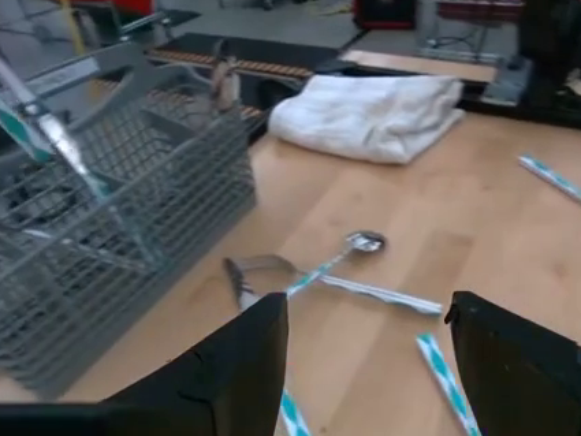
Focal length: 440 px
Suppose two copies of the basket seen at x=40, y=297 slid sideways at the same speed in opposite directions. Which way, right or left, is the one that exits the photo first going?
Left.
If the basket seen at x=40, y=297 were pushed sideways toward the image's middle, would it go left or right?
Right.
To tap the silverware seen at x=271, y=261 on the edge farthest from the gripper, which edge should the gripper aim for, right or left as seen by the camera?
Left.
